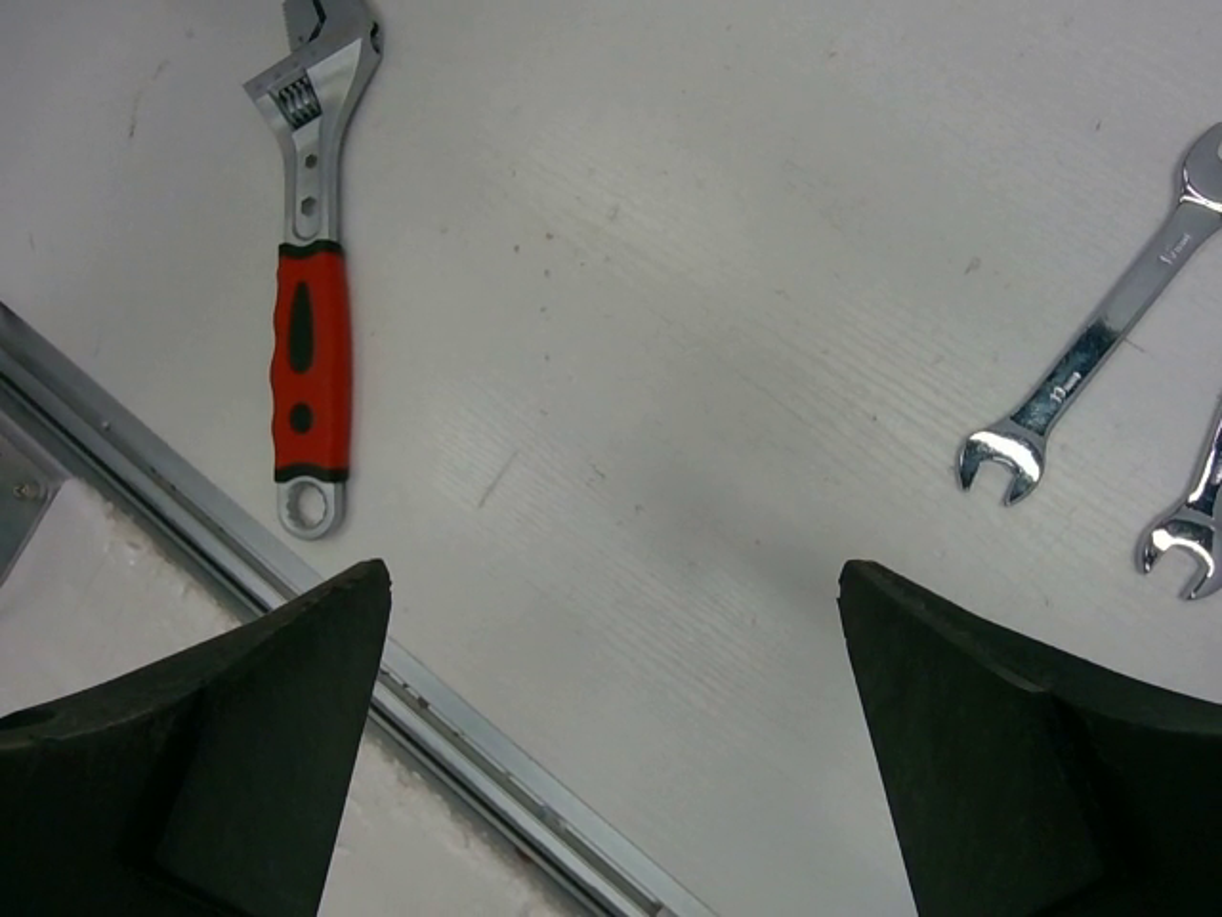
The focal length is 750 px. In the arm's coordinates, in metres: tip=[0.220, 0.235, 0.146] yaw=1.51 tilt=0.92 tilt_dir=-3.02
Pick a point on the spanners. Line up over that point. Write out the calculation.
Spanners: at (1079, 373)
Where the gripper would land: (708, 541)
Error right in the image ≈ 0.137 m
Error up in the image ≈ 0.060 m
Image right, in the arm's axes = (cos(yaw), sin(yaw)) = (cos(1.51), sin(1.51)) = (0.061, 0.998)
Image up, in the arm's axes = (-sin(yaw), cos(yaw)) = (-0.998, 0.061)
Move = error right × image right + error up × image up = 0.137 × (0.061, 0.998) + 0.060 × (-0.998, 0.061) = (-0.052, 0.140) m
Target = tip + move = (0.220, 0.235) + (-0.052, 0.140) = (0.168, 0.375) m
Length of the move = √((-0.052)² + 0.140²) = 0.149 m
Lined up before the move (within 0.02 m)? 0.149 ≥ 0.02, so no
